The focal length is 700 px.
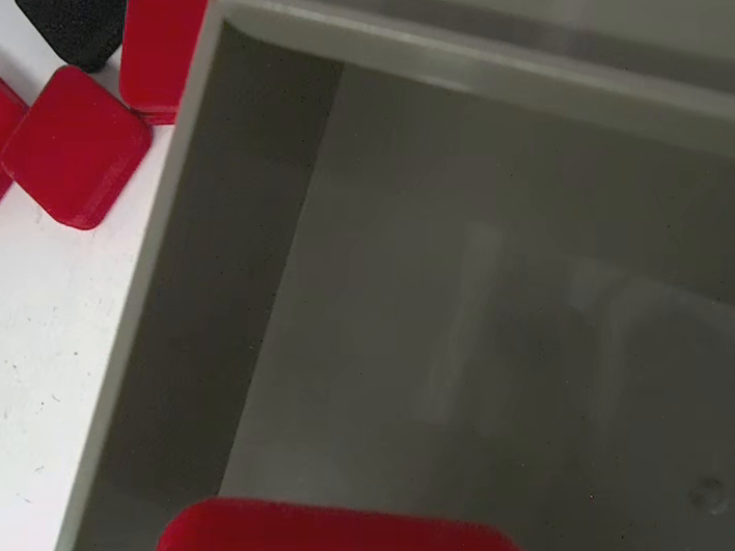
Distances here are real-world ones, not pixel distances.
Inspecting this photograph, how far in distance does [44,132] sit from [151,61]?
6.0cm

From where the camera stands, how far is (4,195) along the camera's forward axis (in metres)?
0.33

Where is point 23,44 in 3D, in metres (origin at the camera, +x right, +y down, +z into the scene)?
(-0.177, -0.111, 0.341)

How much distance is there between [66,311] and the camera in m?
0.32

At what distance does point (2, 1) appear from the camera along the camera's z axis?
1.138ft

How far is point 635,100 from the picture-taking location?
0.09m

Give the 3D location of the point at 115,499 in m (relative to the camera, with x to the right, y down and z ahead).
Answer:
(-0.042, 0.035, 0.111)

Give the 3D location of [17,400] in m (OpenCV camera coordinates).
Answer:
(-0.172, 0.058, 0.320)

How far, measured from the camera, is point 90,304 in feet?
1.05

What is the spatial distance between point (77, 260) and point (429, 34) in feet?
0.91

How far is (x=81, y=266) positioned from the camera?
0.32 metres

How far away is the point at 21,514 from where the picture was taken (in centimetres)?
31.3

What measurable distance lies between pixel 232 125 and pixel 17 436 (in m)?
0.27

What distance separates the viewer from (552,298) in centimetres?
14.1

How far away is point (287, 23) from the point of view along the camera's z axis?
0.10m
